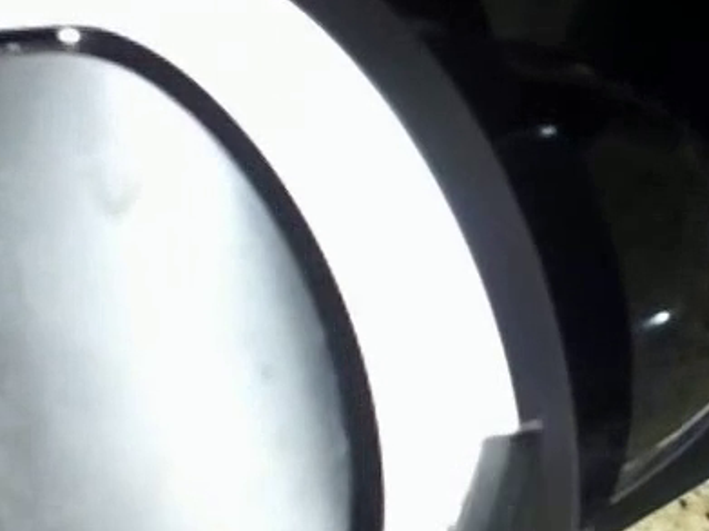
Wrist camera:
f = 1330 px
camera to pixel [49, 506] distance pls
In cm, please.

22.2

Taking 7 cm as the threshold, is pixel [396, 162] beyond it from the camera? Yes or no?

yes

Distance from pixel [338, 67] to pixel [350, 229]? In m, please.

0.019

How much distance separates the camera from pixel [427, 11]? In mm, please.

263

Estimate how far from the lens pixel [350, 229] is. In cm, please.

16.8

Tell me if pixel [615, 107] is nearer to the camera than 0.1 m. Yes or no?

no

